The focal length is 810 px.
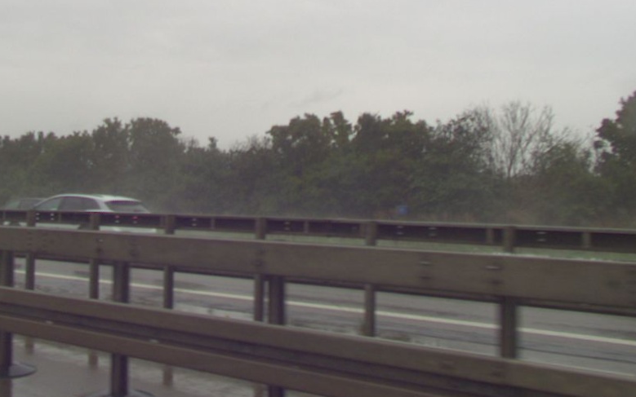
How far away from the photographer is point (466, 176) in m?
30.1

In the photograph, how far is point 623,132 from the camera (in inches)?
1184

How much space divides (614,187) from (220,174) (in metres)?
16.1

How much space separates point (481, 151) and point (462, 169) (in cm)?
151

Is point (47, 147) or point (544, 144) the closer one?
point (544, 144)

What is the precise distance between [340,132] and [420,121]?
3.51 meters

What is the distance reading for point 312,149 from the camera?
109 feet

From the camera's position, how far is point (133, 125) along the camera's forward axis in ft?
141

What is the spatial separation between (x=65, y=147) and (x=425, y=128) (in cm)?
1988

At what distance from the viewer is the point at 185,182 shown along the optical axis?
118 feet

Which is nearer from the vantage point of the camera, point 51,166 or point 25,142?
point 51,166

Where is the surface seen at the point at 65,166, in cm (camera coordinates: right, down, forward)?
(-1363, -165, 4258)

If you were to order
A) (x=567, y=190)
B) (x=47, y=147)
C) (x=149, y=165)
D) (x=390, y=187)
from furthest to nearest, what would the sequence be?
(x=47, y=147) → (x=149, y=165) → (x=390, y=187) → (x=567, y=190)

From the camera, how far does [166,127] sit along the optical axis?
140 feet

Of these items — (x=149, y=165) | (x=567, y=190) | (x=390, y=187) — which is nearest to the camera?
(x=567, y=190)

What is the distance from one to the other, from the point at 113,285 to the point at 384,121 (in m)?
23.2

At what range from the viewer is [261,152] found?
117ft

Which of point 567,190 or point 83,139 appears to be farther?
point 83,139

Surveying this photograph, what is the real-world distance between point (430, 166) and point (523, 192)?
383cm

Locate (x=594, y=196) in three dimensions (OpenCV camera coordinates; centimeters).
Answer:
(861, -12, 2743)

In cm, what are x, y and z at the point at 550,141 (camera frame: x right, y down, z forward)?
(780, -193, 2923)

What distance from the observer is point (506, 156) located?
106 ft

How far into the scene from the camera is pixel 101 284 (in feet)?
40.6
